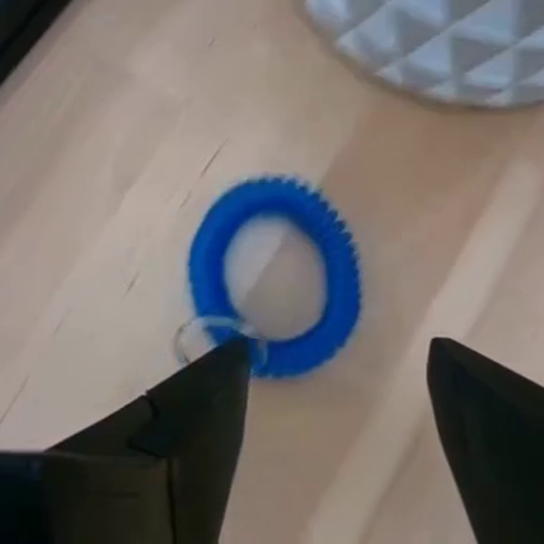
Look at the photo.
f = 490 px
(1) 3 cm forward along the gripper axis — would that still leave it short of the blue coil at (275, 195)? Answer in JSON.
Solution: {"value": true}
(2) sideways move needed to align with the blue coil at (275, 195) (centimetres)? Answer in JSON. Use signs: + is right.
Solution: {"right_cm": -1.3}
